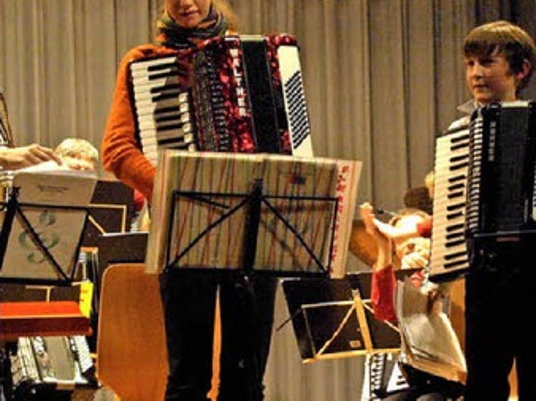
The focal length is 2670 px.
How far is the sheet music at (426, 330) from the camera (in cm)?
965.3
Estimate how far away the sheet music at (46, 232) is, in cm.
823.6
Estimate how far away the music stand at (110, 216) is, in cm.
1328.7
